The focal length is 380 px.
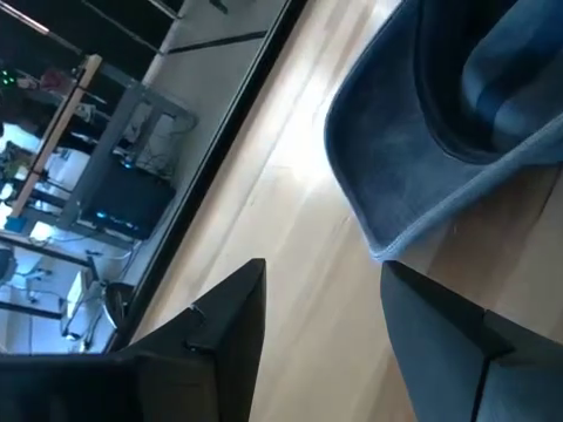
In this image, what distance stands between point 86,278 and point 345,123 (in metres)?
3.630

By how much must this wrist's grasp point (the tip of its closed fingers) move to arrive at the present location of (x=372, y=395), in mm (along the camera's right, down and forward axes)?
(41, 93, 120)

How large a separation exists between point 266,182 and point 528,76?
253 mm

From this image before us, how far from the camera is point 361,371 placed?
0.241 meters

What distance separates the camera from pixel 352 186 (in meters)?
0.257

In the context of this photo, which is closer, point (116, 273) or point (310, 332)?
point (310, 332)

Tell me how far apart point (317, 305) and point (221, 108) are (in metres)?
2.679

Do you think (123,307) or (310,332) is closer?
(310,332)

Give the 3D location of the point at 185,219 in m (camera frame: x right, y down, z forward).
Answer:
(-0.123, 0.011, 0.496)

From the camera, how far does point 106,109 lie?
9.202 ft

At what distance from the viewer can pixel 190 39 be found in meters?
3.934

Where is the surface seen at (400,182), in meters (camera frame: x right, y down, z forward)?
(0.076, -0.018, 0.239)

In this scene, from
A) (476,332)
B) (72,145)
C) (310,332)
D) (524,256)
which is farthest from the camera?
(72,145)

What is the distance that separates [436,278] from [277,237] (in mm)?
163

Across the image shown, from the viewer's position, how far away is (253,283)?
0.087m

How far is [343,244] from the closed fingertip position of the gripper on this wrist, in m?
0.187

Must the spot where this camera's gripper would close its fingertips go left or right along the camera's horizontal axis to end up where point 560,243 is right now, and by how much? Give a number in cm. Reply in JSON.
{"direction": "right", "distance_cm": 12.6}

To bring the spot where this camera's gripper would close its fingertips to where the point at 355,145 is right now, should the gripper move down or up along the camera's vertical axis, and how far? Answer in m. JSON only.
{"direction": "up", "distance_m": 0.065}

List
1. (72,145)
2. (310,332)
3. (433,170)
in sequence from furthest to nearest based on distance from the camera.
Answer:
(72,145) > (310,332) > (433,170)

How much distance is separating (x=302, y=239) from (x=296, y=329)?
0.250ft

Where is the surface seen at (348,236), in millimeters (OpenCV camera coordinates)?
(52, 19, 292)

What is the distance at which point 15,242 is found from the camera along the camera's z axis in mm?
3090

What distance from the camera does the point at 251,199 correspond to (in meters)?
0.413

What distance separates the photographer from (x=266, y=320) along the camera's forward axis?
1.068ft

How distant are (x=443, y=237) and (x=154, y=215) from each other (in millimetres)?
2930

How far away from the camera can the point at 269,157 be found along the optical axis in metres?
0.418

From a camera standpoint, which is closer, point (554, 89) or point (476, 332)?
point (476, 332)
